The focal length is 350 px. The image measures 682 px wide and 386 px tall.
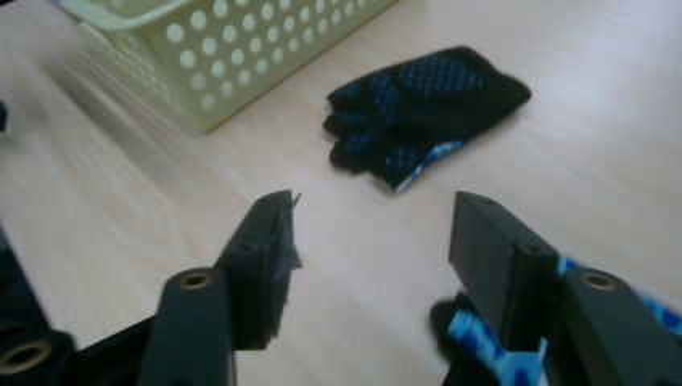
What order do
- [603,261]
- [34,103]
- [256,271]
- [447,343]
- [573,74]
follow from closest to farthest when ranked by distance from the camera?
[256,271], [447,343], [603,261], [573,74], [34,103]

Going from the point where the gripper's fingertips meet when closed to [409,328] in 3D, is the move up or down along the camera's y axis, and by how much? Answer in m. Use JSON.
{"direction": "down", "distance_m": 0.053}

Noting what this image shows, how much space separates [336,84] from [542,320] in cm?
21.5

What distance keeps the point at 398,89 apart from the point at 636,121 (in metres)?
0.144

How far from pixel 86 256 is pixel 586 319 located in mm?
226

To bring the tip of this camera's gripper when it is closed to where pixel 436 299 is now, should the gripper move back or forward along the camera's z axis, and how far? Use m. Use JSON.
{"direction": "forward", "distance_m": 0.048}

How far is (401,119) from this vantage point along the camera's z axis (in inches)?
8.49

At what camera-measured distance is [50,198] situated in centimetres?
21.9

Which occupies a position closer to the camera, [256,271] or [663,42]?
[256,271]

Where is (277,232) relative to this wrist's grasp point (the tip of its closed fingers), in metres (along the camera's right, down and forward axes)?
(-0.024, 0.003, -0.031)

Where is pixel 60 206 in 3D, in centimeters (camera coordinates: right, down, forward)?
(-17.3, 0.9, 21.4)

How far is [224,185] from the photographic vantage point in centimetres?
21.1

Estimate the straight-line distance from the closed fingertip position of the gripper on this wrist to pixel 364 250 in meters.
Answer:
0.069

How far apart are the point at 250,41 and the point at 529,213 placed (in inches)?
7.55

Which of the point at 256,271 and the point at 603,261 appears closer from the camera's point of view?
the point at 256,271

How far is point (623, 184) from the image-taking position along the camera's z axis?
185 millimetres

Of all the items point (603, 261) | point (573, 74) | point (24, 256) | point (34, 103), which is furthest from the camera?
point (34, 103)

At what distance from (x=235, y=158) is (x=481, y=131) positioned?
6.03 inches

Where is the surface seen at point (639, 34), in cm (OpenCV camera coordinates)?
(22.1, -11.7, 25.7)

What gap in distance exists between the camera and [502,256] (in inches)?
2.95

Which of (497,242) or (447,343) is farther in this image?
(447,343)

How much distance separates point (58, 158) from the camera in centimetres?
23.9

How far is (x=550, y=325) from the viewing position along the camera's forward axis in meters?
0.070

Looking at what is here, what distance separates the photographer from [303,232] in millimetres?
187

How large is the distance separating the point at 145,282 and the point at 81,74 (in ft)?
0.730

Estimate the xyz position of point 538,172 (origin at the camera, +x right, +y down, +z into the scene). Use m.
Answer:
(0.111, -0.011, 0.195)

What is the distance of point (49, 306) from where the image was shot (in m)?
0.177
